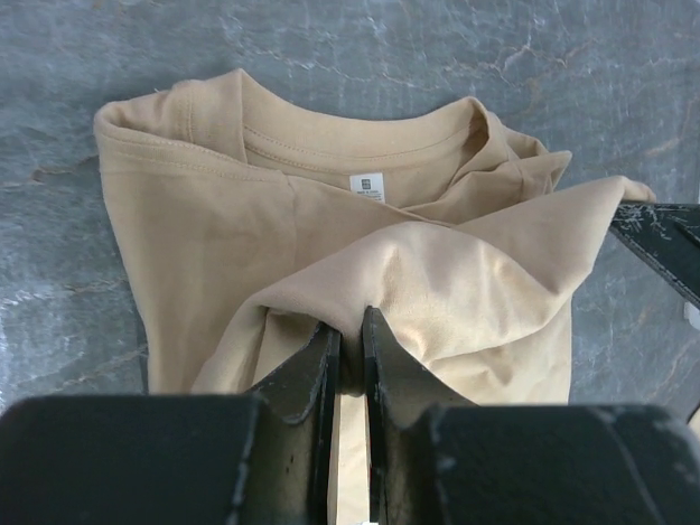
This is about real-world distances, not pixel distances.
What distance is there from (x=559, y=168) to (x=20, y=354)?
32.2 cm

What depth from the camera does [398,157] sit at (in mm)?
262

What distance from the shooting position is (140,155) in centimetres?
18.3

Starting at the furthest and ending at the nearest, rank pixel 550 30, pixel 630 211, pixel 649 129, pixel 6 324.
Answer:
pixel 649 129 > pixel 550 30 > pixel 630 211 > pixel 6 324

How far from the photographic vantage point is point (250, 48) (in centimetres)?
21.7

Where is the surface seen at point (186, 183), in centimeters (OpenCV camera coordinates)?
(-7.2, -3.5, 19.4)

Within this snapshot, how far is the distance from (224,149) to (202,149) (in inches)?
0.53

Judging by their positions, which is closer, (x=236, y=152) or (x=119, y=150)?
(x=119, y=150)

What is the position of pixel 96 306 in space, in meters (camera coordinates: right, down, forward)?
(-0.111, 0.019, 0.193)

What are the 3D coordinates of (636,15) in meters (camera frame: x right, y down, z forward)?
(0.263, -0.227, 0.394)

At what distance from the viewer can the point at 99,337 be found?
0.195 m

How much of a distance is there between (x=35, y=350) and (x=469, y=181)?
0.245 m

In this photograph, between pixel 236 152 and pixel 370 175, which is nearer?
pixel 236 152

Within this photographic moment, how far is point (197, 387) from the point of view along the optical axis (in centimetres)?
18.4

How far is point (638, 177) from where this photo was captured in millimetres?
422

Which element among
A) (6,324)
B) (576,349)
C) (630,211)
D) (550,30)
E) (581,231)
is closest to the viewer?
(6,324)

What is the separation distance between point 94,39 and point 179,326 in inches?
4.97

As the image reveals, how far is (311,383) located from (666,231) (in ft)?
0.765

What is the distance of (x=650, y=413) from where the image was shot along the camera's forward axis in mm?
33

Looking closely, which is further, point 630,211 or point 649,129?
point 649,129

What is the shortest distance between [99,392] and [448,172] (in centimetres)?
22.8

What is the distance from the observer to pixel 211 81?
20.2cm

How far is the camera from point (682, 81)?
0.450 metres
